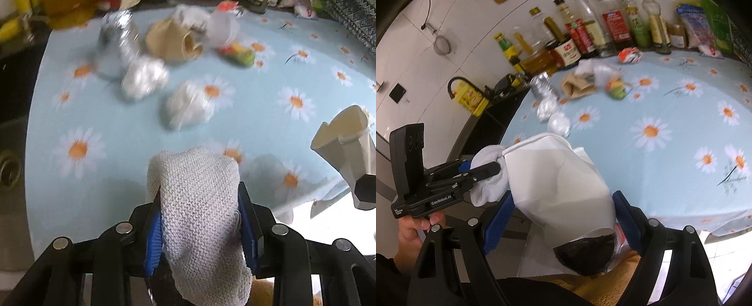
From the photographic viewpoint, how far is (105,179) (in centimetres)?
21.2

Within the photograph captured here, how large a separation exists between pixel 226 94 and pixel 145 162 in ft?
0.468

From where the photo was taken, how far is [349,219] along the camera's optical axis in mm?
1062

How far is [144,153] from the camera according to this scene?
0.230 m

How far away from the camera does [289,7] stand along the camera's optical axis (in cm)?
47.5

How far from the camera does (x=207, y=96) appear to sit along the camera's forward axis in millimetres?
276

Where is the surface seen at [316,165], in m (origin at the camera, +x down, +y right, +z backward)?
(0.019, 0.163, -0.242)

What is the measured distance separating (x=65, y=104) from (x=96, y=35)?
0.167 meters

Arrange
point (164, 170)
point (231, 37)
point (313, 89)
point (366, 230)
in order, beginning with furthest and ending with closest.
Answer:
1. point (366, 230)
2. point (313, 89)
3. point (231, 37)
4. point (164, 170)

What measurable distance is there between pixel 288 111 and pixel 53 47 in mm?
410

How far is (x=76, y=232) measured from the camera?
183 millimetres

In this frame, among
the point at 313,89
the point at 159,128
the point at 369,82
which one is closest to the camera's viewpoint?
the point at 159,128

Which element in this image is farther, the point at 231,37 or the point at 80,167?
the point at 231,37

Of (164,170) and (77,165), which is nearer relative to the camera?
(164,170)

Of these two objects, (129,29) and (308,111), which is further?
(308,111)

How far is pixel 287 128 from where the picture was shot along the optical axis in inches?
10.44

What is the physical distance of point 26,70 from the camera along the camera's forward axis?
0.333 metres

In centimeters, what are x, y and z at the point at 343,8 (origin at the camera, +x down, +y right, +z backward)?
(-48.7, 53.3, -47.3)

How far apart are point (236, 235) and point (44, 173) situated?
0.699 feet

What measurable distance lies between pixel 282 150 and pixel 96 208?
0.721ft

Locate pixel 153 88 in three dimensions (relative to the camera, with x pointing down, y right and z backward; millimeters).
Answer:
(-75, -41, -247)

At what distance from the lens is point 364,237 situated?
3.294ft

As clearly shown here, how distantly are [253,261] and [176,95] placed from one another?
19.3 cm
